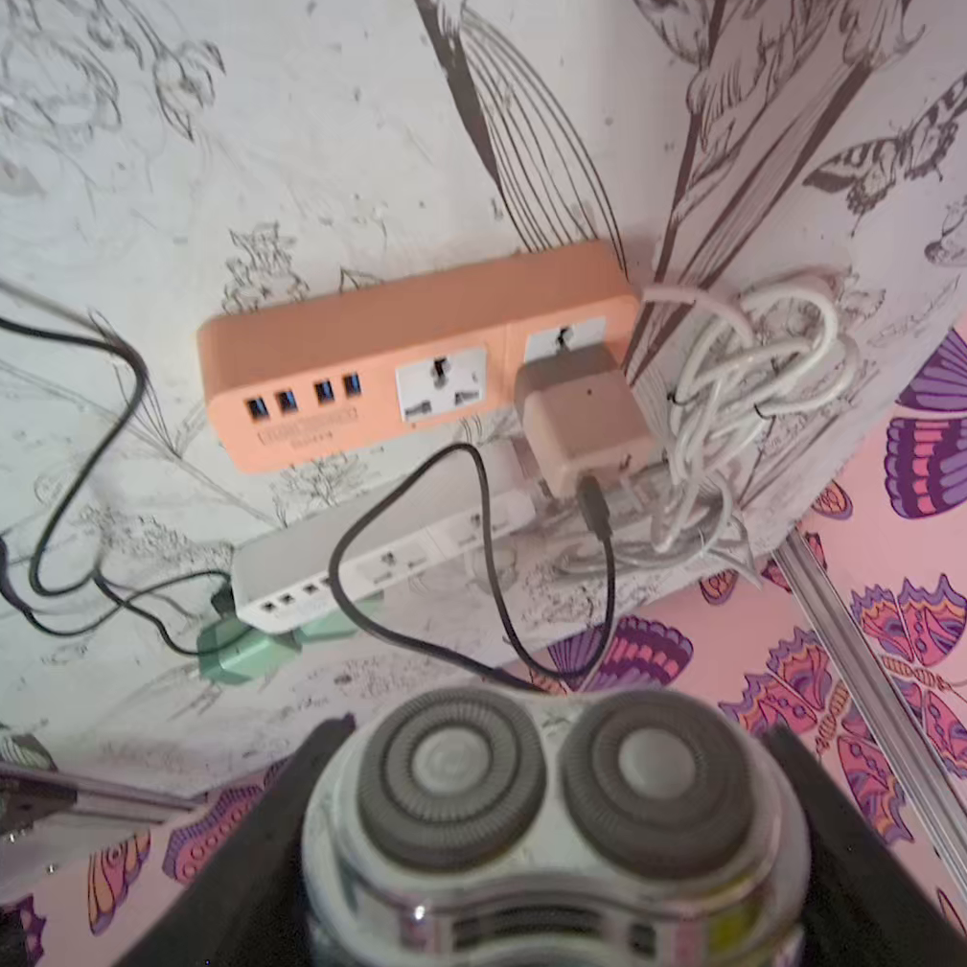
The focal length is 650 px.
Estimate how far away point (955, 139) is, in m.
0.306
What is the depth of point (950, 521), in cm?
58.9
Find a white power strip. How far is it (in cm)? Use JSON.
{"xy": [429, 529], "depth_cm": 33.2}
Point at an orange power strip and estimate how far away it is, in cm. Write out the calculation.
Position in the image: (333, 373)
Endpoints: (207, 402), (637, 313)
Size in the image = √((637 − 207)² + (402 − 313)²) = 439 px
Real size ≈ 15.5 cm
Distance = focal length × real size / size in the image = 650 × 15.5 / 439 = 22.9 cm
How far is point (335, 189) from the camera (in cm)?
20.1
